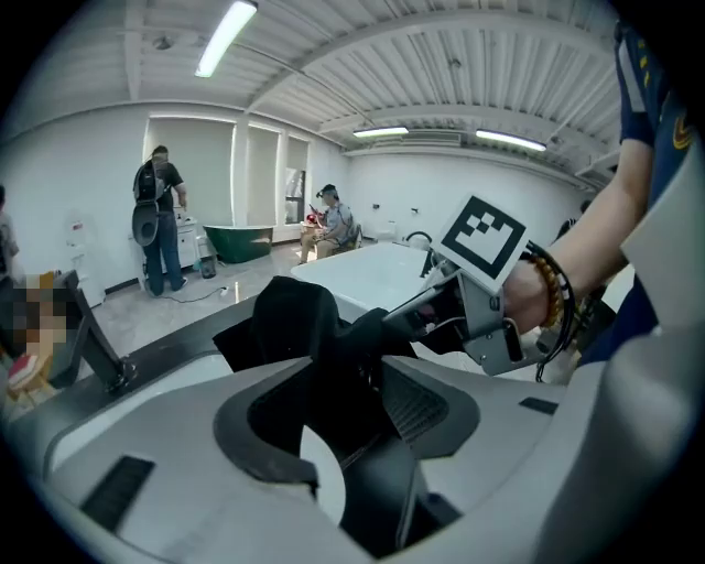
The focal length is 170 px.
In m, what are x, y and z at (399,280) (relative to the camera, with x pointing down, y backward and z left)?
(0.010, -1.036, -0.318)

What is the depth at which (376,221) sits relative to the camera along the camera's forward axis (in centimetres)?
468.6

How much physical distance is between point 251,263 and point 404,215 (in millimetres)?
3801

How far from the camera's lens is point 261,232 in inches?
108.43

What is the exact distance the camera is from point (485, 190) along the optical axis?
2.867 metres

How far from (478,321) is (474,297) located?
21 mm

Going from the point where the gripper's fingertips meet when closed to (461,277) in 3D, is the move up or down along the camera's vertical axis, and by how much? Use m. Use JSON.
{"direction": "up", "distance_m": 0.055}

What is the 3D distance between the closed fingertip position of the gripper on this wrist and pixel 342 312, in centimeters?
71.2

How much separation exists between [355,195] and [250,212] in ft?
10.183

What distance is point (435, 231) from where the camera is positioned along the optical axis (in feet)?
12.543

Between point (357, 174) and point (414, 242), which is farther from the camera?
point (357, 174)

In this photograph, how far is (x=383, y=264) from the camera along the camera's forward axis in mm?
1279

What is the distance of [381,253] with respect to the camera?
5.142 ft

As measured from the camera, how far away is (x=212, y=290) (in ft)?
5.588

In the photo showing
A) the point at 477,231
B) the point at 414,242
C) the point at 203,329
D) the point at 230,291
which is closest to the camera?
the point at 477,231

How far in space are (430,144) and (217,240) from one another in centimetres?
465.4

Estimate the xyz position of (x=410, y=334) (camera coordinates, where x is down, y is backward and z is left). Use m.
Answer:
(0.055, -0.155, -0.060)

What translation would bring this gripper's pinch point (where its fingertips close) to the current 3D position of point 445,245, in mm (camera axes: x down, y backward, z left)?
(-81, -13, -70)

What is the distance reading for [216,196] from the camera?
234.0 cm

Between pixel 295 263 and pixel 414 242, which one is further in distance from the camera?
pixel 414 242

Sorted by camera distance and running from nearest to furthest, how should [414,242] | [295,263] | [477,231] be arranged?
[477,231] → [295,263] → [414,242]

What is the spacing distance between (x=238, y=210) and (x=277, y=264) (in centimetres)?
143.5

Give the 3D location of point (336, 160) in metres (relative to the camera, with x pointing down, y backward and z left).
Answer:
(-3.451, -4.233, 0.376)

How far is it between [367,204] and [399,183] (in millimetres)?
1111

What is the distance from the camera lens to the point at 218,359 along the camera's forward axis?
0.217 m

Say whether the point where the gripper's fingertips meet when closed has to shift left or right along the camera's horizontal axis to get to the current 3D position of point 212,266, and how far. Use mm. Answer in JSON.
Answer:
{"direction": "left", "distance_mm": 1981}

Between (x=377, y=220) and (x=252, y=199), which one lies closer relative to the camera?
(x=252, y=199)
